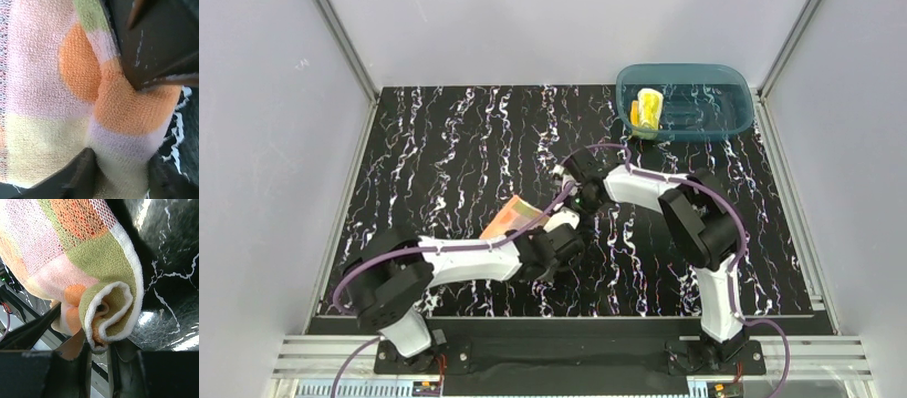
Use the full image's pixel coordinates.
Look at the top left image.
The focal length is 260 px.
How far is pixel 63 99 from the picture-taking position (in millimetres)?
133

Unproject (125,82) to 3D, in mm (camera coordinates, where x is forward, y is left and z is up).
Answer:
(115, -12, 7)

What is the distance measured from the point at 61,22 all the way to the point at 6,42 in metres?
0.030

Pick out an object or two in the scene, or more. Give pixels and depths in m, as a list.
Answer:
- towel (11, 82): 0.138 m

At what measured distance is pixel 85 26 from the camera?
122 millimetres

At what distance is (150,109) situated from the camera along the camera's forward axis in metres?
0.112

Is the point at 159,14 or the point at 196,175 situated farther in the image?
the point at 196,175

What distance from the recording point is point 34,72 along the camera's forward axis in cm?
13.4

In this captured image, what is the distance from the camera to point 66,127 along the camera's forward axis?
0.137 metres

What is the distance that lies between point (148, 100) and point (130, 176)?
0.041 meters

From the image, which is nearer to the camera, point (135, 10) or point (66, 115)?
point (135, 10)

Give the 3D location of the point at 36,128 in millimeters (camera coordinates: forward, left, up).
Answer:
(139, 33, -15)

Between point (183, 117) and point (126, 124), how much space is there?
0.133 ft

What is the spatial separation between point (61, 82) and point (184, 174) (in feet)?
0.286

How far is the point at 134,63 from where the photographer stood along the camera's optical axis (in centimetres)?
9.7

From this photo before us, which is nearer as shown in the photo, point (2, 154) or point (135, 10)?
point (135, 10)

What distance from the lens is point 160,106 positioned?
0.112 meters

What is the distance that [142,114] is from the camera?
0.371ft
